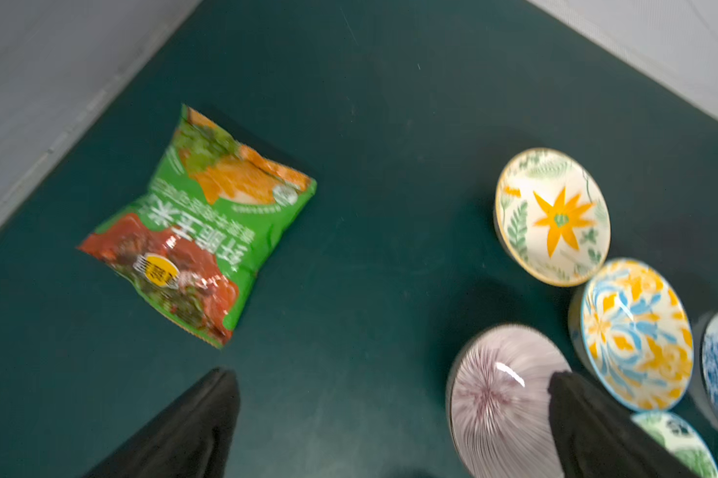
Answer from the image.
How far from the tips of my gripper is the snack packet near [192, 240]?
Something like 21.4 centimeters.

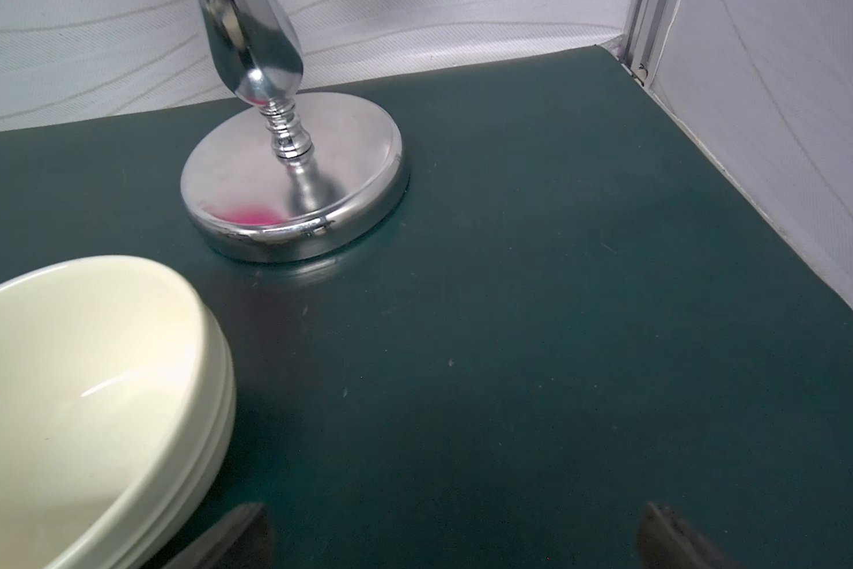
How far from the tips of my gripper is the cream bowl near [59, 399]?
Something like 17.2 centimeters.

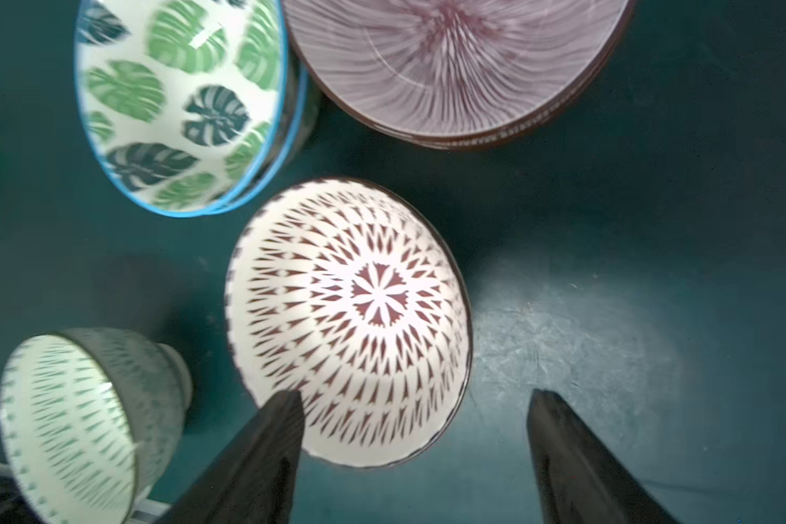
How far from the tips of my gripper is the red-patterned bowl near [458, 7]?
Something like 14.6 centimeters.

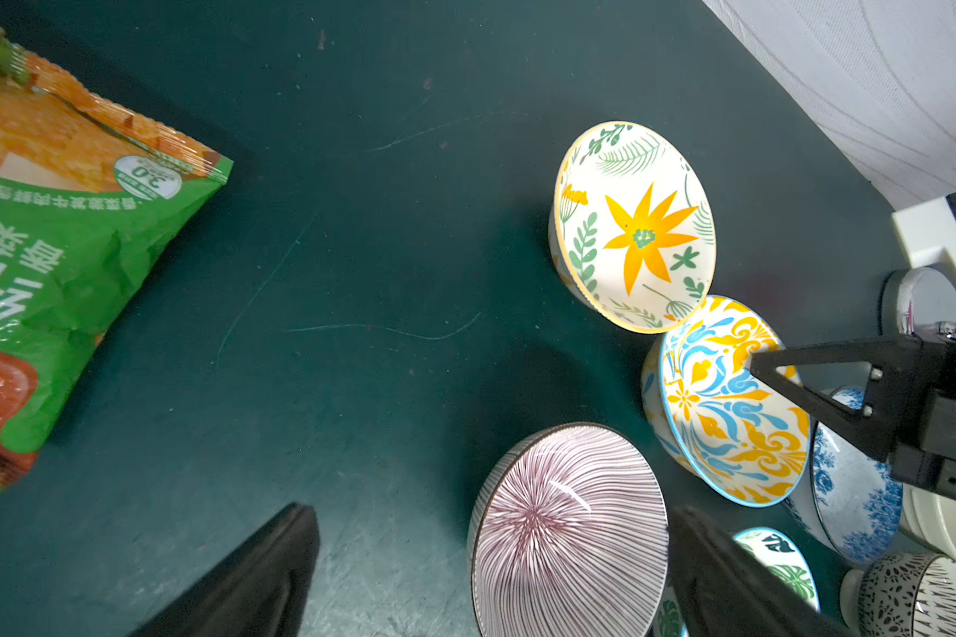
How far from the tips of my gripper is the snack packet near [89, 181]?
Something like 18.8 centimeters.

